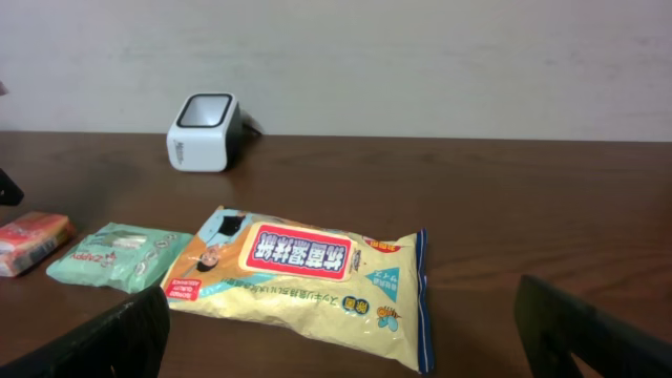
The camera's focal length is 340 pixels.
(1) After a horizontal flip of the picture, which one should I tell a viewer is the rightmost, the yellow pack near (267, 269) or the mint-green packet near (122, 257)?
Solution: the mint-green packet
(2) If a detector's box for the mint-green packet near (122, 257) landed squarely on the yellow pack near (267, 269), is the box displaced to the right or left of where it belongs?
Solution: right
